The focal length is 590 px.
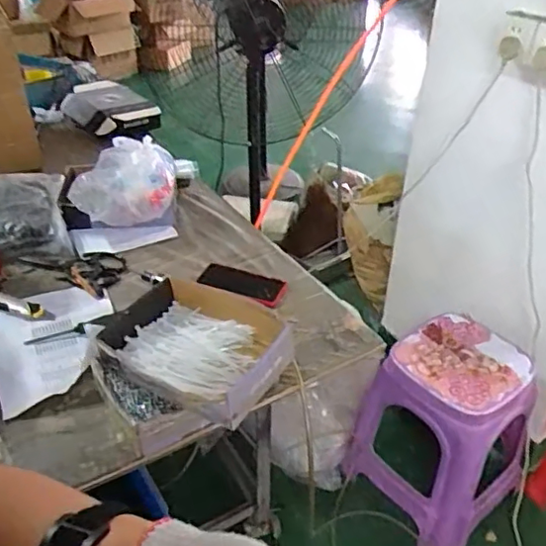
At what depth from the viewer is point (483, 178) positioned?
1544mm

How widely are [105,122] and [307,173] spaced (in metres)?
1.271

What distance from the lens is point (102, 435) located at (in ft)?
2.763

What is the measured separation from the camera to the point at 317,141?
2507 millimetres

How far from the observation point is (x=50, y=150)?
1.541m

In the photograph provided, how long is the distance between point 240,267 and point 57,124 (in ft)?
2.673

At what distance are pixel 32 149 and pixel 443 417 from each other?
121.5 centimetres

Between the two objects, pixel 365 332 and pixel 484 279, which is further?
pixel 484 279

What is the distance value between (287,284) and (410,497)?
0.727 metres

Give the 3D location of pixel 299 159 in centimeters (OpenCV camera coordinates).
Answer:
(11.6, -50.3, 261.3)

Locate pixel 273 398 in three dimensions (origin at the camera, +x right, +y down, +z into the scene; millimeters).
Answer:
(1, 194, 905)

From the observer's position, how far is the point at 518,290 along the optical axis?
1.669 metres

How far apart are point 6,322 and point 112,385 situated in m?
0.307

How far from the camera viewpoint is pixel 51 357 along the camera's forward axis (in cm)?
96.2

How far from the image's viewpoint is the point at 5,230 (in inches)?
45.36

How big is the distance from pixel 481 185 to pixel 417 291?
1.432ft

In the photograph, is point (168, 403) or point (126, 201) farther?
point (126, 201)

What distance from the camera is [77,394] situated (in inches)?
35.24

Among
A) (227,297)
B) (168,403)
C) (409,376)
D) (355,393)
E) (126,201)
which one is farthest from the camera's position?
(355,393)

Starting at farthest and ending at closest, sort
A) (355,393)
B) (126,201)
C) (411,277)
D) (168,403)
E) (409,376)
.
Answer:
(411,277) > (355,393) > (409,376) > (126,201) > (168,403)

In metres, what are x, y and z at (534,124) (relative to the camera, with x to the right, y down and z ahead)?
(0.597, -0.340, 1.354)

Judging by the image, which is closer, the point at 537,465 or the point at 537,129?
the point at 537,129

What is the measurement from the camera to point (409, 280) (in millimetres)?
1876
